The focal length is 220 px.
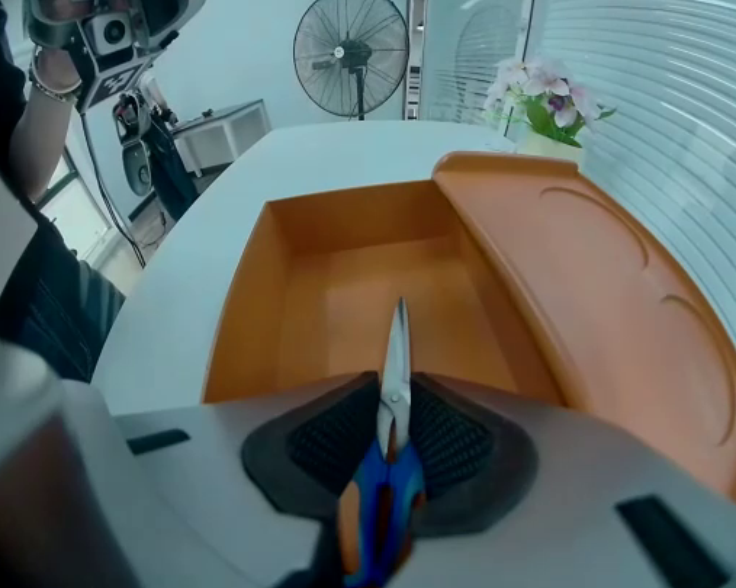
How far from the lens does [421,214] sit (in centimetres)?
15.3

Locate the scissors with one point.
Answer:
(391,365)

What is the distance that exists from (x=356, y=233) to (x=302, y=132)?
0.434 m

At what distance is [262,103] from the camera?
1.629 metres

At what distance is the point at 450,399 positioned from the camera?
0.259 ft

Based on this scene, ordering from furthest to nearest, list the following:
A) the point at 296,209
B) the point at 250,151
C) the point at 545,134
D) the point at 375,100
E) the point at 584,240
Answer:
the point at 375,100
the point at 250,151
the point at 545,134
the point at 296,209
the point at 584,240

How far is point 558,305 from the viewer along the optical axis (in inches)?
2.63

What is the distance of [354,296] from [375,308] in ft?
0.057

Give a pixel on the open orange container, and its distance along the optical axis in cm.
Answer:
[352,292], 15.5 cm

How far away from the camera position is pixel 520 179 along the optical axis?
0.119 metres

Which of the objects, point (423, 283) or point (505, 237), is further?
point (423, 283)

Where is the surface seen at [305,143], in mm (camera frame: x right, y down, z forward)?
(-131, -293, 368)

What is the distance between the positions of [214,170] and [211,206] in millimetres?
2891

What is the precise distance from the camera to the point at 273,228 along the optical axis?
142 millimetres

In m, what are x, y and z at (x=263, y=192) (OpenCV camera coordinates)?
(-0.140, -0.129, 0.257)

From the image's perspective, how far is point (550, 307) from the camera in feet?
0.219

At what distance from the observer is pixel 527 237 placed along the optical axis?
89 mm

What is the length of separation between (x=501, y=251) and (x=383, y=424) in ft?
0.319

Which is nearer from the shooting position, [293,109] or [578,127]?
[578,127]
